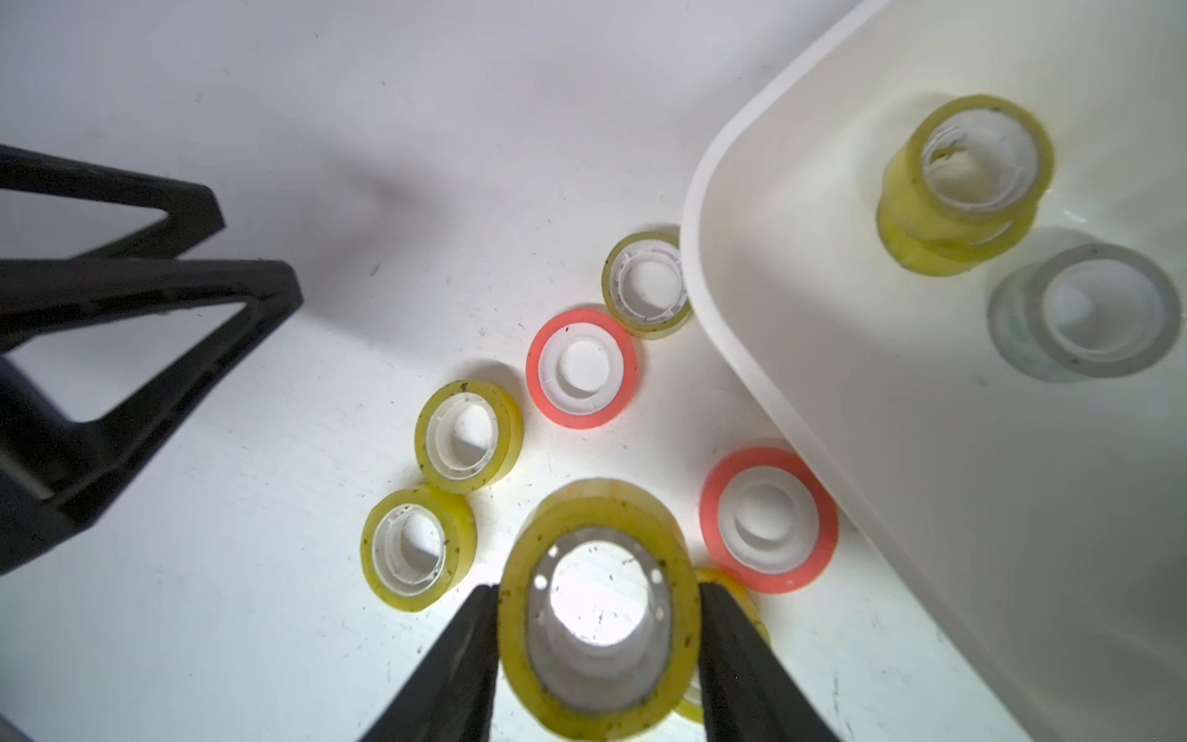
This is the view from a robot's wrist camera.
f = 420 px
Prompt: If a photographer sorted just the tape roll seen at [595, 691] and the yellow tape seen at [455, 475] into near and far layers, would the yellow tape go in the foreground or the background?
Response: the background

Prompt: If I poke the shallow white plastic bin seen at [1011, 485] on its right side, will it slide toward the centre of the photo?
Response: yes

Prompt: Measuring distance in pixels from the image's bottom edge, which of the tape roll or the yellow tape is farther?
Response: the yellow tape

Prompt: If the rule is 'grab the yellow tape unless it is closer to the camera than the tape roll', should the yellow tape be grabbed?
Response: yes

